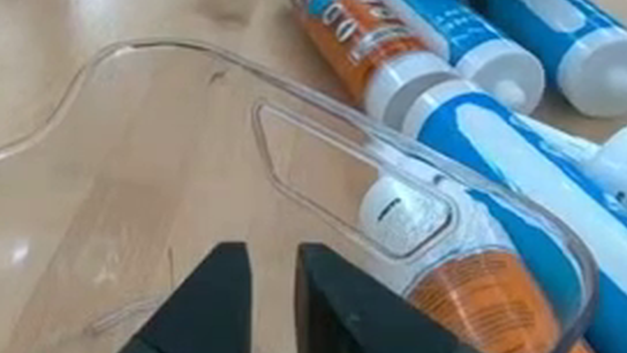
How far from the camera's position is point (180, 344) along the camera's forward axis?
0.241ft

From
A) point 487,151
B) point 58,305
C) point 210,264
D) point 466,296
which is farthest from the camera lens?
point 487,151

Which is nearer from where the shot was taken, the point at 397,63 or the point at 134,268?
the point at 134,268

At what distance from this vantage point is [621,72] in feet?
1.40

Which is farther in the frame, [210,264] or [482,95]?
[482,95]

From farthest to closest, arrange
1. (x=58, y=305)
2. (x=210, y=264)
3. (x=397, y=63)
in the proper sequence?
(x=397, y=63) → (x=58, y=305) → (x=210, y=264)

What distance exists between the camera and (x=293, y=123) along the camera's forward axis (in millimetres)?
423

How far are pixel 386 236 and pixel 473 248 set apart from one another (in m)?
0.04

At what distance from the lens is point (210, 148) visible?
395 mm

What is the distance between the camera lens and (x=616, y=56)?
1.380ft

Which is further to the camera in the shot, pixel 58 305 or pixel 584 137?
pixel 584 137

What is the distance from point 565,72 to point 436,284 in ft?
0.69

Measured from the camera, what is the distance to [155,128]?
411 mm

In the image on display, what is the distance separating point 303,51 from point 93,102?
0.482 feet

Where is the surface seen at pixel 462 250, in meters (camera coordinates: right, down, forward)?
(0.049, 0.025, 0.264)

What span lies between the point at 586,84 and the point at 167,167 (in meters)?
0.23

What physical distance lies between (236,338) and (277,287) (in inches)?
9.13

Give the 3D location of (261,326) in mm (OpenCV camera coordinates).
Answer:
(-21, 57, 288)

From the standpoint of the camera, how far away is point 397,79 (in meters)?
0.37

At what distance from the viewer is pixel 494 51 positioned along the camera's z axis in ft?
1.31

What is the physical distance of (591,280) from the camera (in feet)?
0.89

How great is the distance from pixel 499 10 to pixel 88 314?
0.33 metres

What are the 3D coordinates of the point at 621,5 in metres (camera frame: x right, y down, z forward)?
(0.218, -0.123, 0.579)
